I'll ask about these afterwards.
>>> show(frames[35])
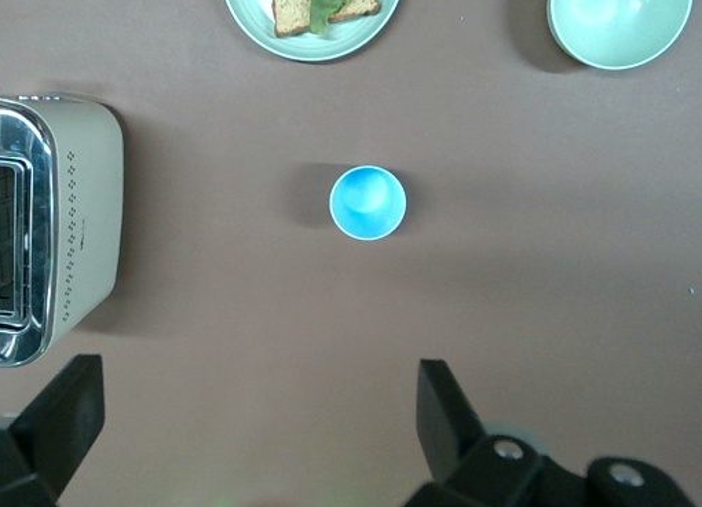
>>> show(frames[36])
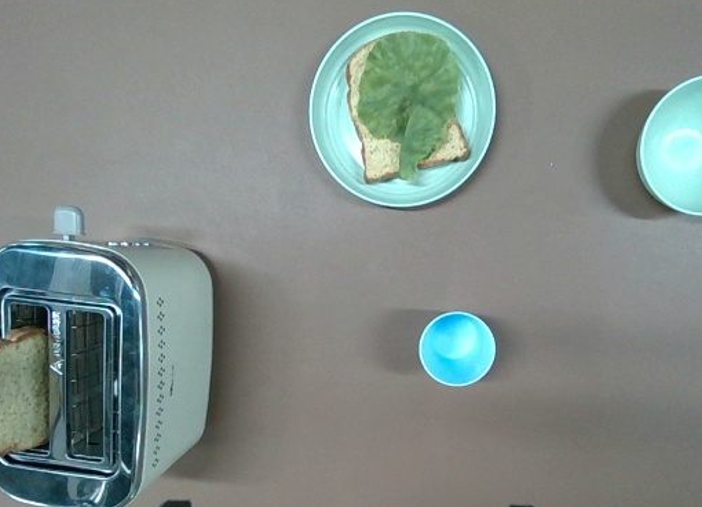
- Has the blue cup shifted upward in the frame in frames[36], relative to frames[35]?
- no
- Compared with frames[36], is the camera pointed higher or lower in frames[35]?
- lower
